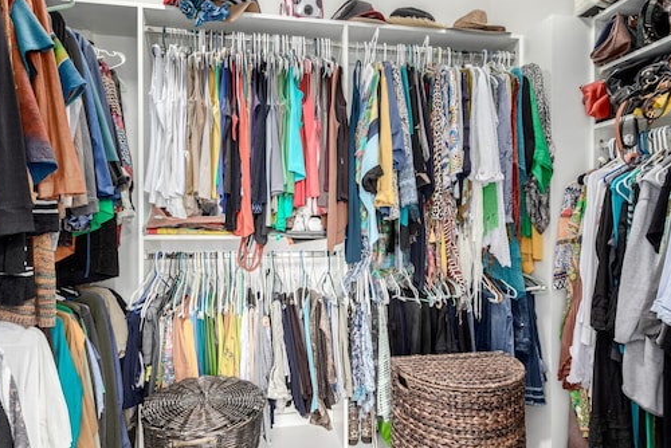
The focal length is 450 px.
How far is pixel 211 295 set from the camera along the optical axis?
6.92 ft

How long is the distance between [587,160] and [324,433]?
196cm

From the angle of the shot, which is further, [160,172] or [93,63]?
[160,172]

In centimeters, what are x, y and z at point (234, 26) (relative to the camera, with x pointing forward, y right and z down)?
(216, -50, -97)

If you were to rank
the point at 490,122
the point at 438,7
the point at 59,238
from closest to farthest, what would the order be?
the point at 59,238 → the point at 490,122 → the point at 438,7

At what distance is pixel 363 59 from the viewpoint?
2.41 metres

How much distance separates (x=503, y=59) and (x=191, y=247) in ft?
6.47

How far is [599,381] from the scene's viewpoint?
6.07 feet

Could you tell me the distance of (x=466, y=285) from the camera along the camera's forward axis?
85.8 inches

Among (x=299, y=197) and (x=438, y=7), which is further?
(x=438, y=7)

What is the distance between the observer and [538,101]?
7.19 ft

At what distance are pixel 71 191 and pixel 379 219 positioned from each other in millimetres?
1299

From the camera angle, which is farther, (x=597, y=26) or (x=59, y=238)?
(x=597, y=26)

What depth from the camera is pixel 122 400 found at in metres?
1.92

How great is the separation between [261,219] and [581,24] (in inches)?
72.1

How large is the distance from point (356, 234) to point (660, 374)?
4.14ft

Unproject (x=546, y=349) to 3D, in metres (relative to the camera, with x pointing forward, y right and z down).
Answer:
(2.22, 1.04, 0.62)

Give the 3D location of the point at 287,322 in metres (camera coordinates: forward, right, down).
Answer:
(2.08, -0.22, 0.46)

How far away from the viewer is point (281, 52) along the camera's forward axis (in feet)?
7.24

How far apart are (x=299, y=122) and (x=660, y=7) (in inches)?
60.7

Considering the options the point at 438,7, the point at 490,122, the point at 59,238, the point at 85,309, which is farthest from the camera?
the point at 438,7

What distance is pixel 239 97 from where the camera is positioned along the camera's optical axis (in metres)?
2.02

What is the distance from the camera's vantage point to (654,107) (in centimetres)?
178
